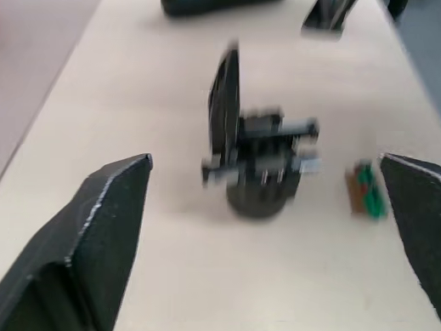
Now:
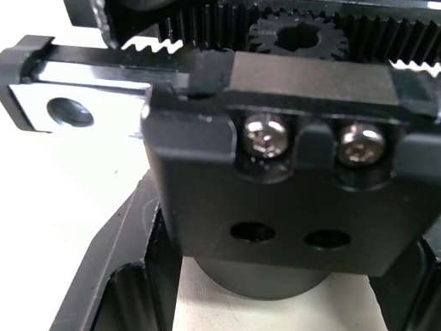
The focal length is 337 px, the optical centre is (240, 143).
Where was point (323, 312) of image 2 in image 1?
[284, 247]
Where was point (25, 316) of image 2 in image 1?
[184, 258]
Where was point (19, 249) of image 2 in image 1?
[173, 237]
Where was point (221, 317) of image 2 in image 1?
[249, 252]
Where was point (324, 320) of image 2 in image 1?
[284, 249]
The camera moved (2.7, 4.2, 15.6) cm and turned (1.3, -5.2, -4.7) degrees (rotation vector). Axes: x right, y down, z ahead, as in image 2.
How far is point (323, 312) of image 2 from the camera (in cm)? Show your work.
In image 1: (284, 247)
Lens distortion: small
Corrected for the turn = (284, 247) rotated by (-1.3, 5.2, 4.7) degrees = (307, 262)
Disparity in y = 262 − 312 = -50 px
Pixels from centre = 262 − 143 = 119 px
Depth = (focal length × move down − pixels from centre × move ahead) / disparity = (337 × 4.2 − 119 × 15.6) / (-50) = (1415.4 − 1856.4) / (-50) = -441 / (-50) = 8.8 cm
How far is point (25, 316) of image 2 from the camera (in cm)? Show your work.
In image 1: (184, 258)
Lens distortion: small
Corrected for the turn = (184, 258) rotated by (-1.3, 5.2, 4.7) degrees = (205, 261)
Disparity in x = 205 − 25 = 180 px
Pixels from centre = 205 − 240 = -35 px
Depth = (focal length × move right − pixels from centre × move ahead) / disparity = (337 × 2.7 − (-35) × 15.6) / 180 = (909.9 − (-546)) / 180 = 1455.9 / 180 = 8.1 cm
